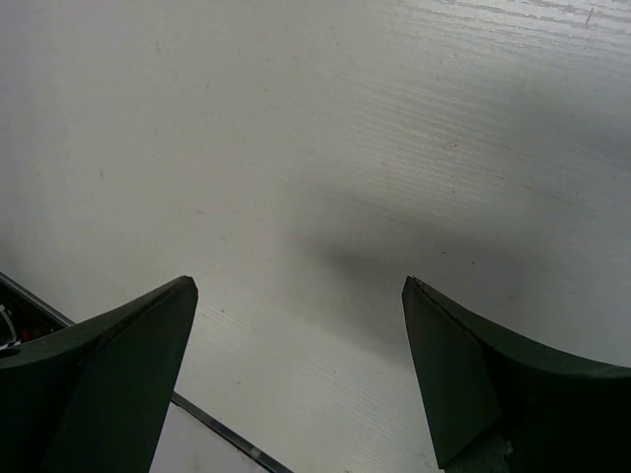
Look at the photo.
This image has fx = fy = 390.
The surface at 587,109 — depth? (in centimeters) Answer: 14.3cm
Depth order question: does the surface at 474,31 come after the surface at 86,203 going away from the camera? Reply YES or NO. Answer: NO
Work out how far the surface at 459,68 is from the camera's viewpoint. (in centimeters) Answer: 15.8cm
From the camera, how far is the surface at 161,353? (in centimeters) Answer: 11.5cm
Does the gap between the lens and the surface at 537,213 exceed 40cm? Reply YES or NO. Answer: NO
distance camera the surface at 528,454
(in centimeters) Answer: 6.8cm
